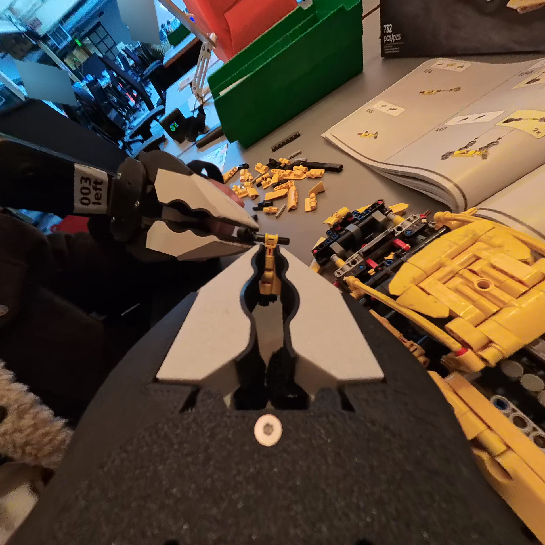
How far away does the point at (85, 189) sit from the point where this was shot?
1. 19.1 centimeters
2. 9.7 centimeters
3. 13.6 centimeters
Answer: 1.
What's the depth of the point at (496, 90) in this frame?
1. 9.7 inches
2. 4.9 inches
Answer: 1.
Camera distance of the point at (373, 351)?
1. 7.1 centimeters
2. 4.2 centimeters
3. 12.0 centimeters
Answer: 1.
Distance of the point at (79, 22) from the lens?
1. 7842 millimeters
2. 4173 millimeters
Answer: 2.
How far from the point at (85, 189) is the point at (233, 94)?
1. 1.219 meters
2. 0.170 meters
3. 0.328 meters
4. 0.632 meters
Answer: 3.
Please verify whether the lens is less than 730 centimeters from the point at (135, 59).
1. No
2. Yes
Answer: 2.
